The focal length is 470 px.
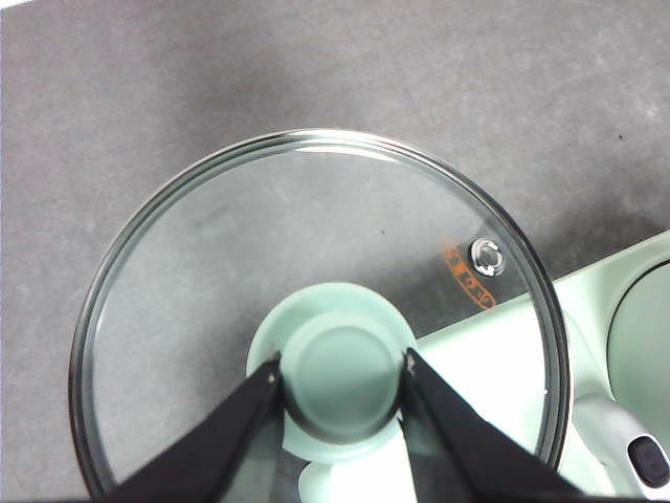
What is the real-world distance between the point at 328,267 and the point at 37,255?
216 mm

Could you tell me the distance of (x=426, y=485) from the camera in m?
0.095

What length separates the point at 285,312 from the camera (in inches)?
4.71

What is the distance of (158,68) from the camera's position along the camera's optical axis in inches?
15.43

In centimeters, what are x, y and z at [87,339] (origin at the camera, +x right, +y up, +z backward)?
(-7.6, -2.6, -14.3)

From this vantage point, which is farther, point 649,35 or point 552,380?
point 649,35

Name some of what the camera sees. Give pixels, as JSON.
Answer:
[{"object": "glass lid", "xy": [315, 315]}]

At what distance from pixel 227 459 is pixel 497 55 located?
426mm

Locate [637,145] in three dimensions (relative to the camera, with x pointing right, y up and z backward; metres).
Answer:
(0.251, 0.091, -0.408)

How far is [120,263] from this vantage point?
0.147 metres

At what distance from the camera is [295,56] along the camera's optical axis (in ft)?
1.325

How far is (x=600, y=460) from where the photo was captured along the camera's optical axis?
0.261m

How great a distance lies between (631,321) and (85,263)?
381mm

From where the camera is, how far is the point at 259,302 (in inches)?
14.16

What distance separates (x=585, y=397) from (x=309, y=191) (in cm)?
23.3

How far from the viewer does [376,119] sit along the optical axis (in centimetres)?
39.7

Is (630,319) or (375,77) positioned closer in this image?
(630,319)

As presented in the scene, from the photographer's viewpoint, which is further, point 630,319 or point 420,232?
point 420,232
